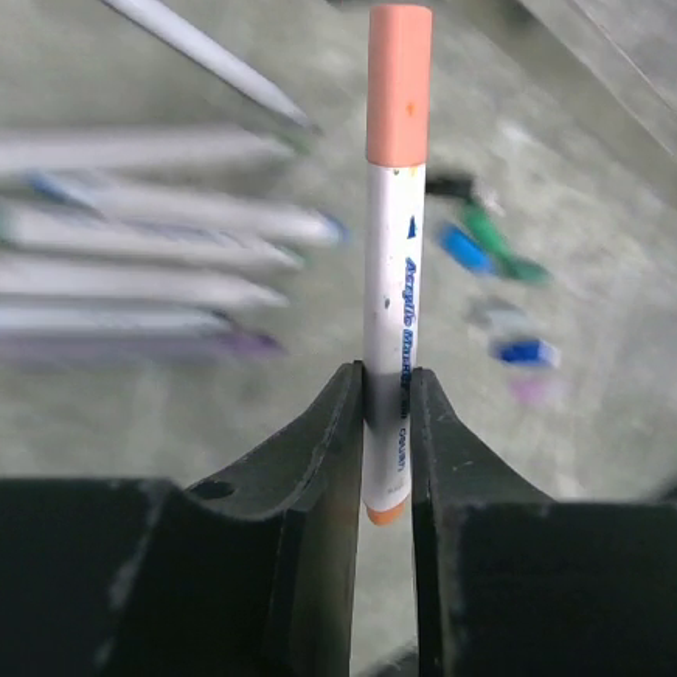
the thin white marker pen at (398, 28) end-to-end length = 4.7 in
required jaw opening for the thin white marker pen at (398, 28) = 0.5 in
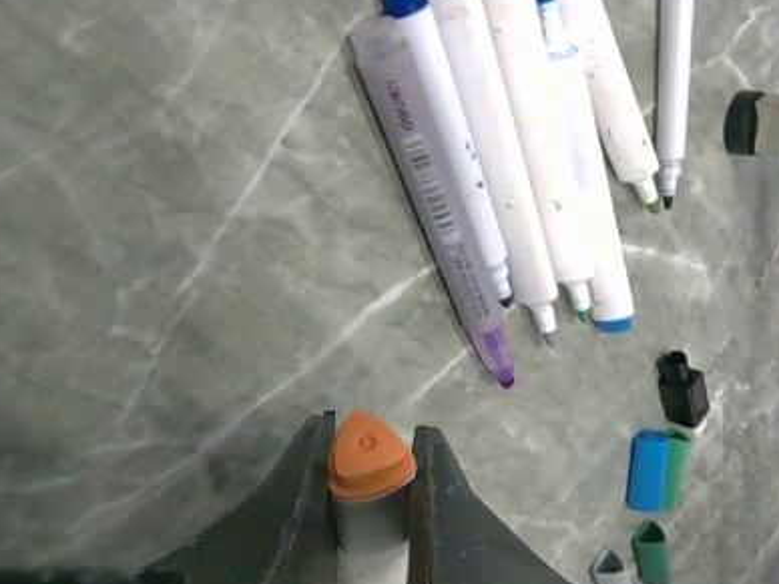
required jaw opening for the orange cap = 0.5 in
